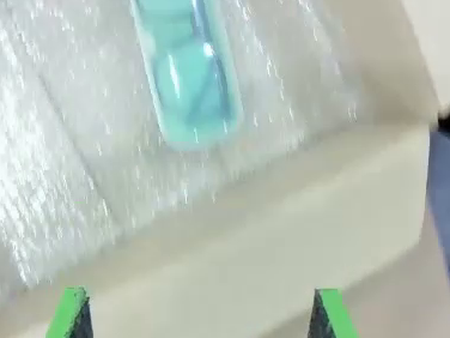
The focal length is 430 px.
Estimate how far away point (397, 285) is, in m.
0.392
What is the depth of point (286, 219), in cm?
25.7
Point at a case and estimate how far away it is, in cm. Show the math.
Position in the image: (182, 41)
Endpoints: (143, 51), (227, 32)
Apparent size = sqrt((227 - 143)^2 + (51 - 32)^2) = 86 px
True size: about 6.1 cm
Distance = focal length * true size / apparent size = 430 * 6.1 / 86 = 30.5 cm
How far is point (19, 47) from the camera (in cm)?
29.2
